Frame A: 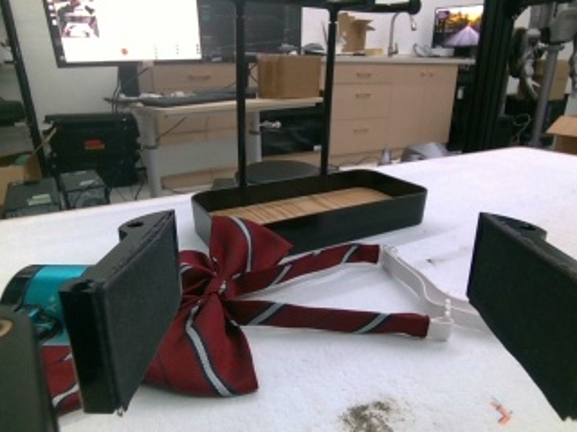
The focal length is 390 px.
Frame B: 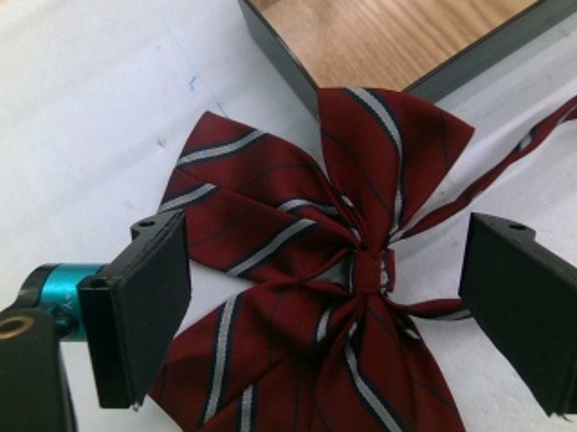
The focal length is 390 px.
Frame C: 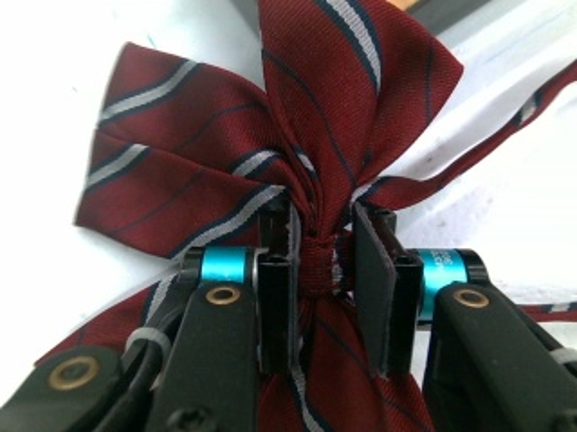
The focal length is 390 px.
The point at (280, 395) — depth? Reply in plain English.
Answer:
It's roughly 0.08m from the lens.
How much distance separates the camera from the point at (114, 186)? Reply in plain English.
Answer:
Maybe 0.11m.
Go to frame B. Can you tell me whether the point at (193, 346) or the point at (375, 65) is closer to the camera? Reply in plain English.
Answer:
The point at (193, 346) is nearer.
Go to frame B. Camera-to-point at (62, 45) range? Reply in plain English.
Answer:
Approximately 0.21m.
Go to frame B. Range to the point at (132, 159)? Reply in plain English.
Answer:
Somewhere near 0.18m.
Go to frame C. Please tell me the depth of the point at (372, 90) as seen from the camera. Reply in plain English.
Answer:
Maybe 0.08m.
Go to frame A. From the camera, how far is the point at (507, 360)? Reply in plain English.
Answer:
I'd estimate 0.19m.
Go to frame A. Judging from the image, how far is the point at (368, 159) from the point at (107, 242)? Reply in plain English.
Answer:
Best guess: 2.98m.
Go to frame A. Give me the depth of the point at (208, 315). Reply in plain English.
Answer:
Estimated at 0.20m.
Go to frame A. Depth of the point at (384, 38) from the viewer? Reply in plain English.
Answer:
The depth is 3.20m.
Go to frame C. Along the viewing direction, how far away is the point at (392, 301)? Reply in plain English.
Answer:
I'd estimate 0.07m.
